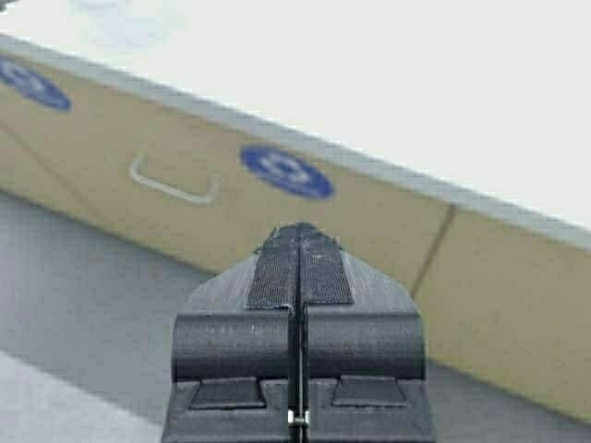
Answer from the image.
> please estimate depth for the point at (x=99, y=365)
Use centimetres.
121 cm
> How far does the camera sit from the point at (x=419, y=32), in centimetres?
41 cm
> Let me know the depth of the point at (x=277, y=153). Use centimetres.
49 cm
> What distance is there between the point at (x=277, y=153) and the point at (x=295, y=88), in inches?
4 in
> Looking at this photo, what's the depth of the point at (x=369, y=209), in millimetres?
538 mm
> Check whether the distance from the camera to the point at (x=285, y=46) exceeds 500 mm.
no
